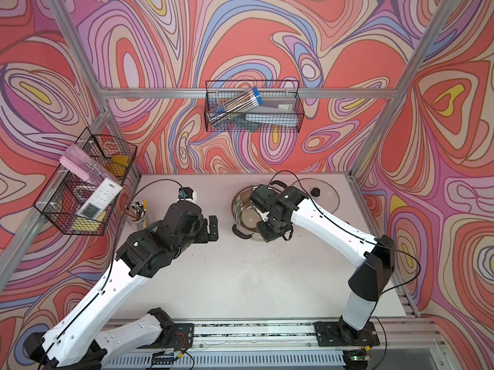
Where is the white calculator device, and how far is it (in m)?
(98, 201), 0.698 m
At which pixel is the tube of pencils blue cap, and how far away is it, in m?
(240, 104), 0.800 m
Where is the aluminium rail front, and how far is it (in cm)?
(414, 333), 77.2 cm
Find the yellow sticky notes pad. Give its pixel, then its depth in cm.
(84, 224), 66.0 cm
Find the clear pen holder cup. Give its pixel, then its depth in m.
(135, 210), 0.861 m
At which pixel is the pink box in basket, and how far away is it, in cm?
(81, 162), 72.0 cm
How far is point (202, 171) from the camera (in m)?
1.258
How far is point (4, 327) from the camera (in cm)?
53.9
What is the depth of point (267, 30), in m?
0.776
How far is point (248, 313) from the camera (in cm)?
80.4
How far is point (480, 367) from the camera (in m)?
0.629
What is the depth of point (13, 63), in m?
0.564
